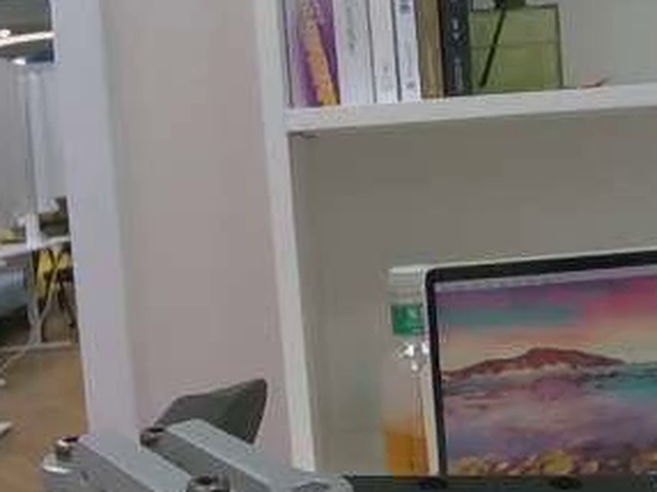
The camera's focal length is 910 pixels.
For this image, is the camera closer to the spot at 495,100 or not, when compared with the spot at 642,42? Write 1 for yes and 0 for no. 1
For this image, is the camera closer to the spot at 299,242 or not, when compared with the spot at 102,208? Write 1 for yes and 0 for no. 1
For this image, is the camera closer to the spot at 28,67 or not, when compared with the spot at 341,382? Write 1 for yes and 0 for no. 0
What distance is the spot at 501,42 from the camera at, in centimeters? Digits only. 83.8
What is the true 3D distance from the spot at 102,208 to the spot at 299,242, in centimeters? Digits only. 30.7
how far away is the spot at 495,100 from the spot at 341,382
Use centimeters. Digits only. 40.5
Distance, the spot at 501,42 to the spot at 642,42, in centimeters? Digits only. 21.5
